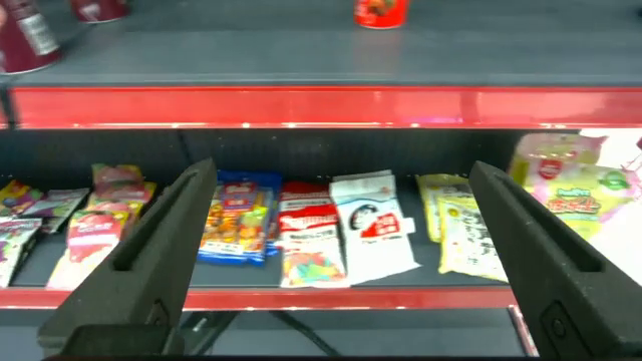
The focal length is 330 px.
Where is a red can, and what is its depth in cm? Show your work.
Position in the image: (379, 14)
Edge pixels: (354, 14), (406, 14)
Span in pixels = 406 - 354 = 52 px
Actual span: about 6.8 cm
Depth = focal length * actual span / span in pixels = 330 * 6.8 / 52 = 43.2 cm
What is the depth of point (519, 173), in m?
0.66
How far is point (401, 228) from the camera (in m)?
0.67
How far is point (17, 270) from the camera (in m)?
0.68
